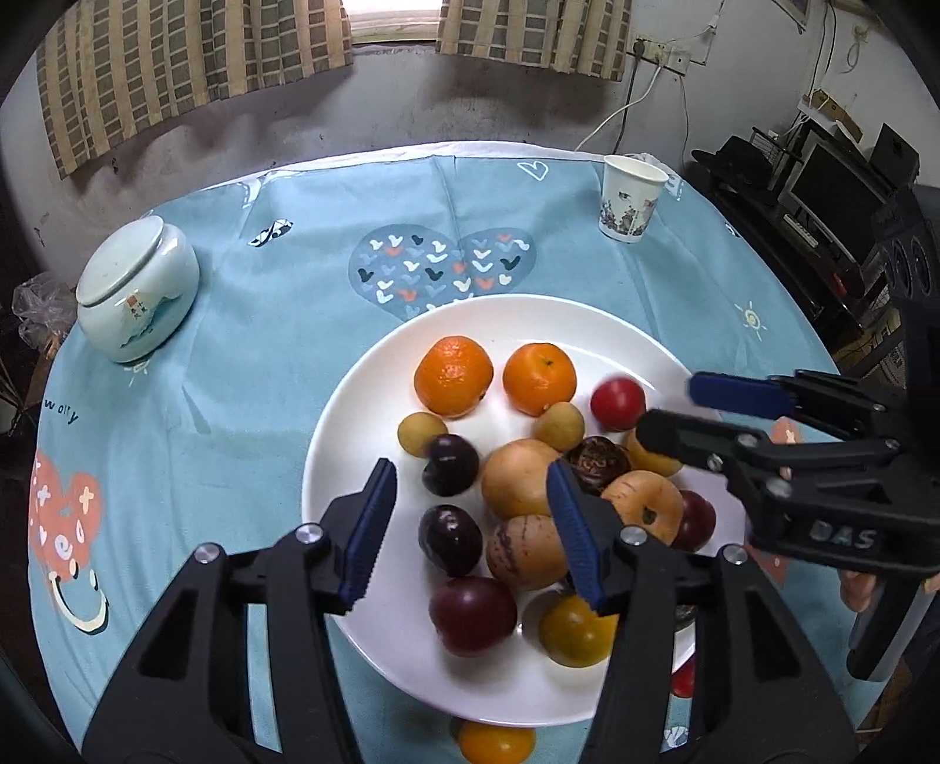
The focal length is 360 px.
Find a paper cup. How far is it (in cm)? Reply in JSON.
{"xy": [634, 184], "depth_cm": 29.1}
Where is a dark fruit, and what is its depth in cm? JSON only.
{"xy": [448, 534], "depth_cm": 14.9}
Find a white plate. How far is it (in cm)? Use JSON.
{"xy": [403, 635], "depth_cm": 13.8}
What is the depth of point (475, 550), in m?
0.149
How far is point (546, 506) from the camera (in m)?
0.160
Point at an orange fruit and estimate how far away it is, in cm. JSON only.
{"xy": [455, 372], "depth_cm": 18.9}
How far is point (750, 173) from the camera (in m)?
0.716
